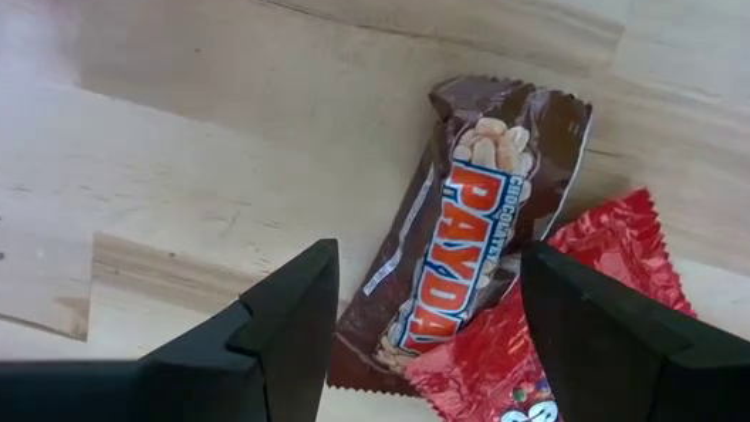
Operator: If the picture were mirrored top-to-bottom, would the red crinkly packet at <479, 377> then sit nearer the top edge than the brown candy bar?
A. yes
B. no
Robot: A.
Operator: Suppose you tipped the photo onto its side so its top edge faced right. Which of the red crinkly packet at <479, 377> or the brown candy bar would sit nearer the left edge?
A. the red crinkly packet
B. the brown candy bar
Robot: A.
